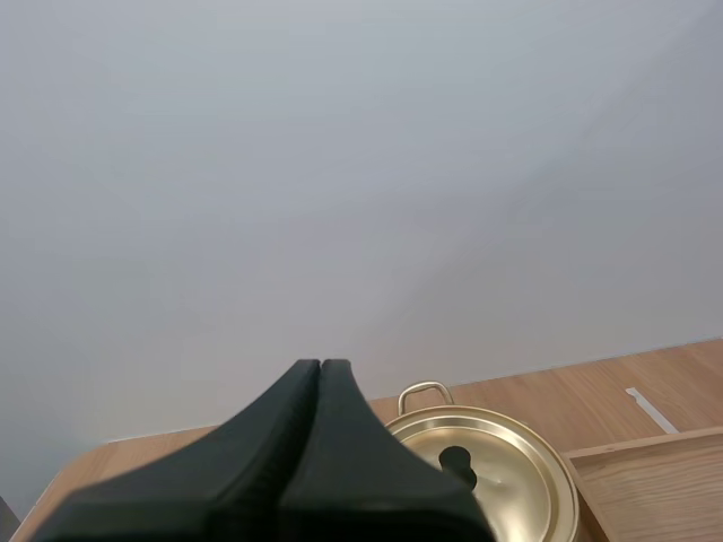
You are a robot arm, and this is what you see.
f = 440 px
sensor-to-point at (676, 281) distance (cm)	51.1
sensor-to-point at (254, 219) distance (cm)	43.6
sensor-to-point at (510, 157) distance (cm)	43.4
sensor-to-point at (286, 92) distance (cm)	39.0
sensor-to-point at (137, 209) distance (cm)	42.1
